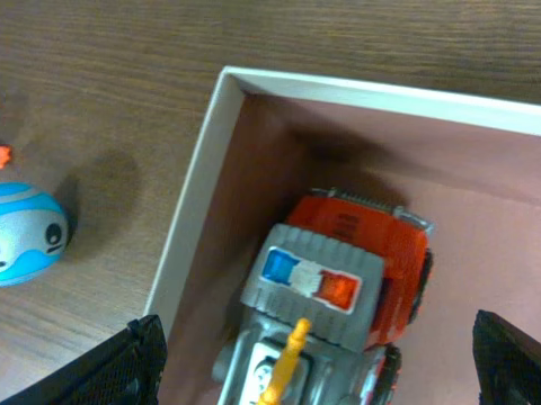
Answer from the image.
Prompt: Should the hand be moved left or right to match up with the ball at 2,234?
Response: Left.

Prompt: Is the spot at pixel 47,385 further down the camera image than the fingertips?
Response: Yes.

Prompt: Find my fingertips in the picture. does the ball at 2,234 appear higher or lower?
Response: Higher.

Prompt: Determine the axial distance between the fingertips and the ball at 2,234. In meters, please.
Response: 0.094 meters.

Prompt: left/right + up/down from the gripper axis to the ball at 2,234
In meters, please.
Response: Left 0.162 meters / down 0.024 meters.

